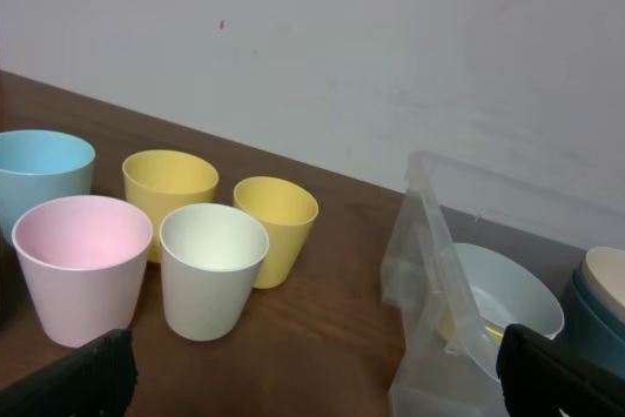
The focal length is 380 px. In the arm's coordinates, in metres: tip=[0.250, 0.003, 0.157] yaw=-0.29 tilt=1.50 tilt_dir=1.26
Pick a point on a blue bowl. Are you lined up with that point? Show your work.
Blue bowl: at (586, 335)
Going straight down, the gripper lands: below the image
Offset right in the image ≈ 0.282 m
Offset up in the image ≈ 0.163 m
Image right, in the arm's axes = (cos(yaw), sin(yaw)) = (cos(-0.29), sin(-0.29)) = (0.958, -0.286)
Image up, in the arm's axes = (-sin(yaw), cos(yaw)) = (0.286, 0.958)
Move = offset right × image right + offset up × image up = 0.282 × (0.958, -0.286) + 0.163 × (0.286, 0.958) = (0.317, 0.076) m
Target = tip + move = (0.250, 0.003) + (0.317, 0.076) = (0.567, 0.079) m
Length of the move = √(0.317² + 0.076²) = 0.326 m
Lined up (within 0.02 m)? 0.326 ≥ 0.02, so no
